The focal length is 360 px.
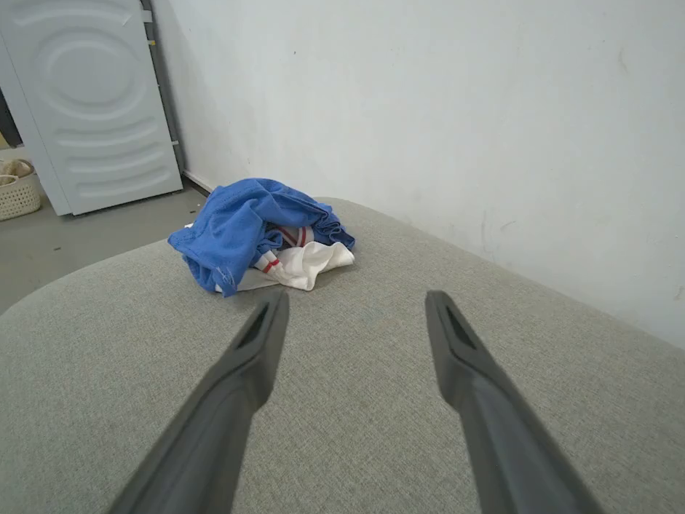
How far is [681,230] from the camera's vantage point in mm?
372

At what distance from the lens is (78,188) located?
54.61 inches

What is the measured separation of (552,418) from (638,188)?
313 mm

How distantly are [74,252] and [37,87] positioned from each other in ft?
1.811

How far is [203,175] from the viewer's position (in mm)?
1576

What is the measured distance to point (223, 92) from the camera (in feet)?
3.740

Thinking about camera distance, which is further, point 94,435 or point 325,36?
point 325,36

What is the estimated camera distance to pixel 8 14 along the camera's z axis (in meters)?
1.057

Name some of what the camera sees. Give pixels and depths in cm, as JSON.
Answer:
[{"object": "woven basket", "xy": [3, 190], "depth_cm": 139.6}, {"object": "white appliance", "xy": [91, 95], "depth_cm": 128.2}, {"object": "garment", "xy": [258, 230], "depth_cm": 34.8}]

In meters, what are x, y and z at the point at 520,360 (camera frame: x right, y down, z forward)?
(0.143, 0.083, 0.283)

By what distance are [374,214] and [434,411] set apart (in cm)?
37.1

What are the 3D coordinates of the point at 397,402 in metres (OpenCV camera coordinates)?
(0.038, 0.101, 0.250)

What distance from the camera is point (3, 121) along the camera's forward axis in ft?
3.965

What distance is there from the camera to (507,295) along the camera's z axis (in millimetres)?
369

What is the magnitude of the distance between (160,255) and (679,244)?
611mm

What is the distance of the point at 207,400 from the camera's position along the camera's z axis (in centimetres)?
7.4

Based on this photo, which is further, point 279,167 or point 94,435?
point 279,167

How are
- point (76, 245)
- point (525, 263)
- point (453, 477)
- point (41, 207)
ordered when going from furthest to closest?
point (41, 207), point (76, 245), point (525, 263), point (453, 477)
